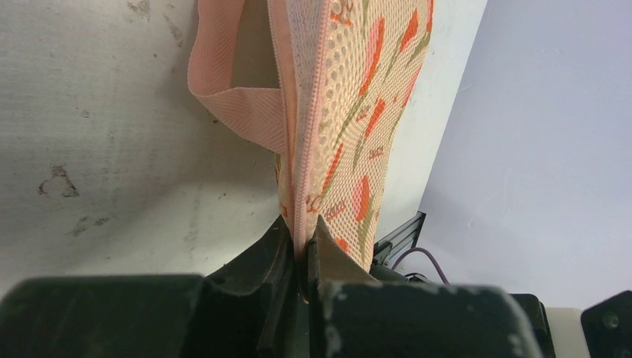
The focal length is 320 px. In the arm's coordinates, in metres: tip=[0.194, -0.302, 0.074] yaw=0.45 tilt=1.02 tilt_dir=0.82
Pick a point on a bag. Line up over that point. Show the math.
Bag: pixel (349, 44)
Spot straight below the gripper: (211, 179)
Error right in the picture ≈ 0.029 m
Error up in the picture ≈ 0.073 m
Picture right, in the arm's axes = (cos(yaw), sin(yaw)) = (cos(0.45), sin(0.45)) = (0.900, 0.435)
Picture up, in the arm's axes = (-sin(yaw), cos(yaw)) = (-0.435, 0.900)
Move = error right * picture right + error up * picture up = 0.029 * (0.900, 0.435) + 0.073 * (-0.435, 0.900) = (-0.006, 0.078) m
New position = tip + move = (0.194, -0.302) + (-0.006, 0.078) = (0.188, -0.224) m
Length of the move = sqrt((-0.006)^2 + 0.078^2) = 0.078 m
Lined up before moving (within 0.02 m)? 0.078 >= 0.02, so no
